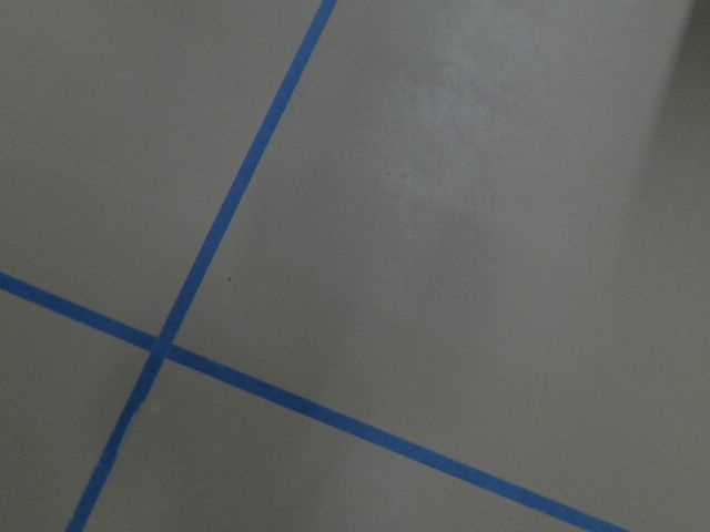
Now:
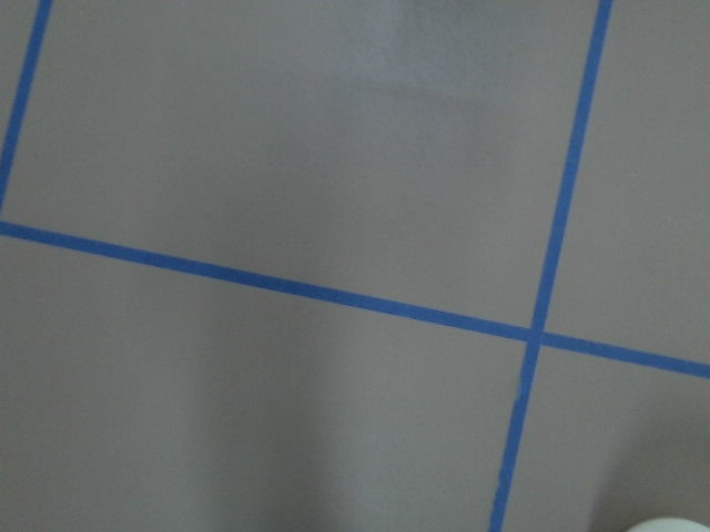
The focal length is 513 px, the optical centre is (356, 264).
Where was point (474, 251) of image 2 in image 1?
[673, 471]
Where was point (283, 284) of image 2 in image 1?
[470, 473]
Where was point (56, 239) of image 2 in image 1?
[230, 377]
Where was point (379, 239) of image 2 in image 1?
[578, 442]
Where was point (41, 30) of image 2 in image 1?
[260, 150]
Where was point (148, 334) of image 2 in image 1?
[311, 505]
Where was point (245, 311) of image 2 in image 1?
[424, 498]
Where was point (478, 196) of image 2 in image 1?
[684, 413]
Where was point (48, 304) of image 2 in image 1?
[205, 450]
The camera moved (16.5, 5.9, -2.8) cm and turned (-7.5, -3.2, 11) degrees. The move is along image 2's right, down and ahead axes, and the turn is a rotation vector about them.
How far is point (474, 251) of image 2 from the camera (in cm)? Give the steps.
In image 1: (673, 471)
Lens distortion: small
Corrected for the turn = (673, 471) rotated by (7.5, 3.2, -11) degrees = (729, 337)
Disparity in x = 729 - 474 = 255 px
Pixels from centre = 729 - 356 = 373 px
Depth = (focal length * move right - pixels from centre * move ahead) / disparity = (513 * 16.5 - 373 * (-2.8)) / 255 = (8464.5 - (-1044.4)) / 255 = 9508.9 / 255 = 37.3 cm
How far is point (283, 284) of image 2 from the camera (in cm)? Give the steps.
In image 1: (470, 473)
Lens distortion: small
Corrected for the turn = (470, 473) rotated by (7.5, 3.2, -11) degrees = (526, 374)
Disparity in x = 526 - 283 = 243 px
Pixels from centre = 526 - 356 = 170 px
Depth = (focal length * move right - pixels from centre * move ahead) / disparity = (513 * 16.5 - 170 * (-2.8)) / 243 = (8464.5 - (-476)) / 243 = 8940.5 / 243 = 36.8 cm
